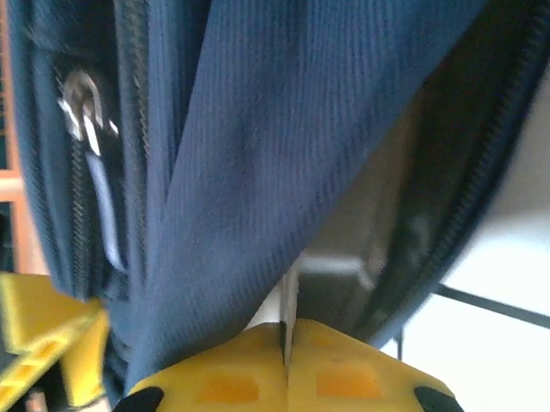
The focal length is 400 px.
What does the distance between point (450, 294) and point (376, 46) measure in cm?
9.5

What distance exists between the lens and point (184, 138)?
6.8 centimetres

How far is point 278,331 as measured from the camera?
3.29 inches

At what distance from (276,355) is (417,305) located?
0.077 metres

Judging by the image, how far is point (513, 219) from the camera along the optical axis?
4.29 inches

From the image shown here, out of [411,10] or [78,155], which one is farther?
[78,155]

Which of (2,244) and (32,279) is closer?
(32,279)

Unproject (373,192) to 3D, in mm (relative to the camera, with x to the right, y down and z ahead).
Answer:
(32, -5, 131)

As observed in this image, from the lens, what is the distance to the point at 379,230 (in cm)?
13.4

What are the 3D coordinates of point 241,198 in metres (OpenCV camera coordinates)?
(-0.006, -0.001, 0.069)

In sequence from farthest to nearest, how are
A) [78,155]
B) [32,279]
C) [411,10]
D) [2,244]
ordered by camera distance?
[2,244] → [32,279] → [78,155] → [411,10]

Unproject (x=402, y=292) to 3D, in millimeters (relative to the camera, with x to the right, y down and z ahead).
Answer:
(43, 29, 134)

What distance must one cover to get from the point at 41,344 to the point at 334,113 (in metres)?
0.156

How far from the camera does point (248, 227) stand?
6.9cm

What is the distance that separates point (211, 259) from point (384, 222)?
0.255 feet

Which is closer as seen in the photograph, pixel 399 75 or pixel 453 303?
pixel 399 75

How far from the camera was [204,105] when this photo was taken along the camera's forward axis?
65 millimetres

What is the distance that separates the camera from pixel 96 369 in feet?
0.705

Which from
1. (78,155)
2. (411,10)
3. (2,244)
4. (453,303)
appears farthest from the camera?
(2,244)

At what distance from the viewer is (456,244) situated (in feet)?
0.393

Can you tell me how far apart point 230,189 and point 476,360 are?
0.100 m

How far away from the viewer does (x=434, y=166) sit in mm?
117
